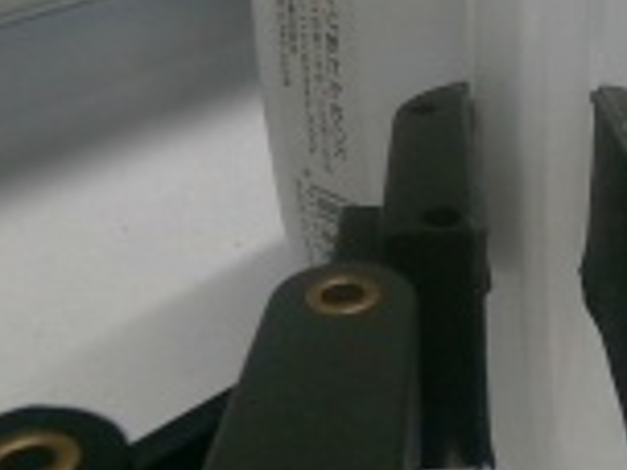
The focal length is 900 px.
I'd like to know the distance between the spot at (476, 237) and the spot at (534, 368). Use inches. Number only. 1.5
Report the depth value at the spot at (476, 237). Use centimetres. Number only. 8.3
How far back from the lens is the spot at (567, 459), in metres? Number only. 0.124
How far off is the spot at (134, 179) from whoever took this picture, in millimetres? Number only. 207
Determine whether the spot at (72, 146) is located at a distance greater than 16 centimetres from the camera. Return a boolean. True
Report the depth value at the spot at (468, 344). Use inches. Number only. 3.3
